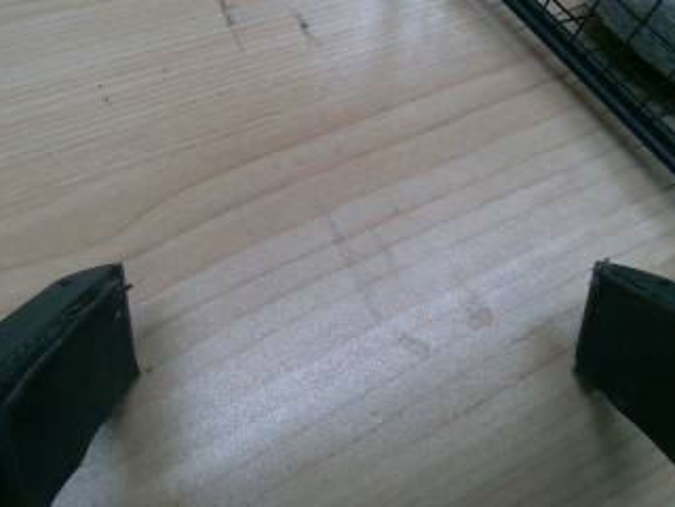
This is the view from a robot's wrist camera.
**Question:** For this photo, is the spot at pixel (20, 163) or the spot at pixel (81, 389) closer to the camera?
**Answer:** The spot at pixel (81, 389).

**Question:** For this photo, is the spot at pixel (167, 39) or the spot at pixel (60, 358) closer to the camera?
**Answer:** The spot at pixel (60, 358).

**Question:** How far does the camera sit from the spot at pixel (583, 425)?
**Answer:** 9.4cm.

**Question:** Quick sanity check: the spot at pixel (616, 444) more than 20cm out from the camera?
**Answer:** Nope.

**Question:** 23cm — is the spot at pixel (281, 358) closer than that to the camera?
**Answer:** Yep.

